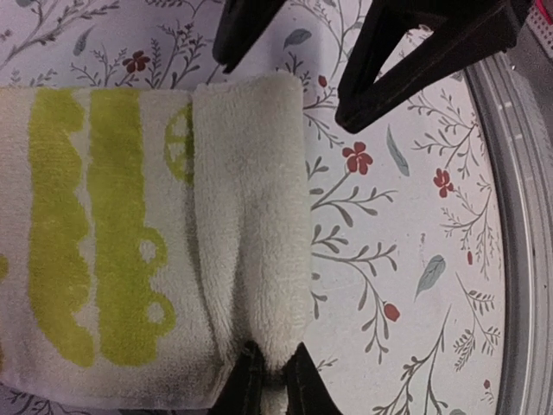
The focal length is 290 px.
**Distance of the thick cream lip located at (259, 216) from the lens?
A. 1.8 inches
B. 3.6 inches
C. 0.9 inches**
B

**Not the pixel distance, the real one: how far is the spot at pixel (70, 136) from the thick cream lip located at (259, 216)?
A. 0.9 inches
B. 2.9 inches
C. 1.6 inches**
B

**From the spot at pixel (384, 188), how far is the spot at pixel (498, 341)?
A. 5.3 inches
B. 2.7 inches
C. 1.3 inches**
A

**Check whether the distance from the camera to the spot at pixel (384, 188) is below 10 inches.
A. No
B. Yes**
B

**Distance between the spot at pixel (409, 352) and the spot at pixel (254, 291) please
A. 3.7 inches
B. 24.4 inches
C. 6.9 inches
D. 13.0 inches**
A

